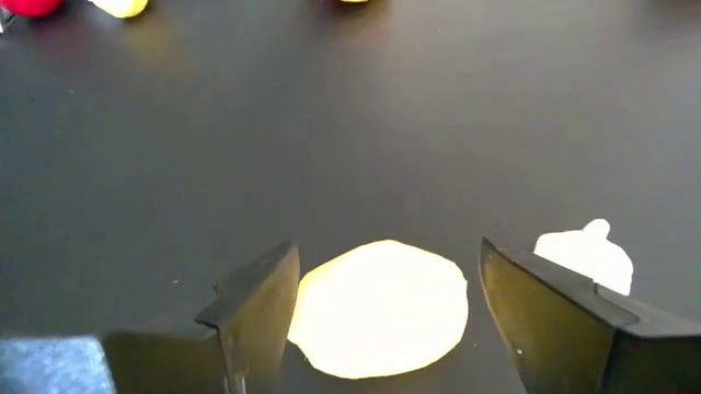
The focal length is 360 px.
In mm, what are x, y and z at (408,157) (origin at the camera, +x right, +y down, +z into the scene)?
(35, -23, 210)

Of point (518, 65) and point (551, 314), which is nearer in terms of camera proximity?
point (551, 314)

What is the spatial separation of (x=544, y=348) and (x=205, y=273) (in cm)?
15.7

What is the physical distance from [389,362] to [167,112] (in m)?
0.237

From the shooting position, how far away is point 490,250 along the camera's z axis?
10.2 centimetres

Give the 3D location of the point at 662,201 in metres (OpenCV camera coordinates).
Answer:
(0.156, 0.003, 0.174)

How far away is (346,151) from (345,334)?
0.118 m

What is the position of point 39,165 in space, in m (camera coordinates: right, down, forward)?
(-0.216, -0.021, 0.246)

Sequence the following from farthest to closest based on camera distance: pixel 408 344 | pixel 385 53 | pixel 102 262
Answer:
pixel 385 53
pixel 102 262
pixel 408 344

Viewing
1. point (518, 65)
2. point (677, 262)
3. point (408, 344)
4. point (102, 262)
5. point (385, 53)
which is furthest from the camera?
point (385, 53)

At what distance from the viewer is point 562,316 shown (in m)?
0.073

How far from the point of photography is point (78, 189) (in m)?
0.228

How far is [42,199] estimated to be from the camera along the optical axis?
0.743 ft

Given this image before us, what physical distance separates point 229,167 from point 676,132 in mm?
260

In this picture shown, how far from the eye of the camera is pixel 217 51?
11.94 inches

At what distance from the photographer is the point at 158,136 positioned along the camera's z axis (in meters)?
0.249

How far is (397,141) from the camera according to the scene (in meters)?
0.218

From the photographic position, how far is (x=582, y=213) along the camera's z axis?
17.6 cm

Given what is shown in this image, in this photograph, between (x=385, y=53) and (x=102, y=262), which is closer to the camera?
(x=102, y=262)

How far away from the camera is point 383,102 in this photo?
0.240 metres

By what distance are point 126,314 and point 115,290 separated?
0.017 m

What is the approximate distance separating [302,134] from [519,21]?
195 millimetres

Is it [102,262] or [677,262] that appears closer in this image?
[677,262]
